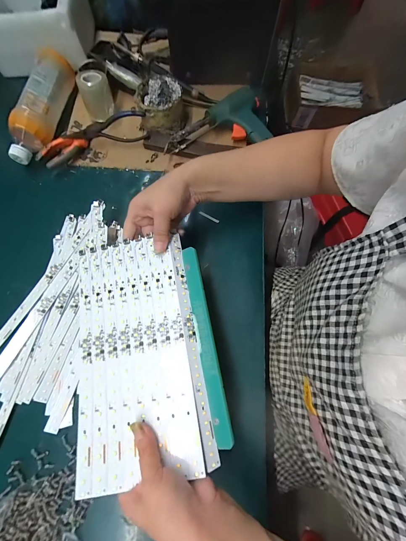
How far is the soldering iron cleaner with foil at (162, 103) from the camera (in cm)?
43.2
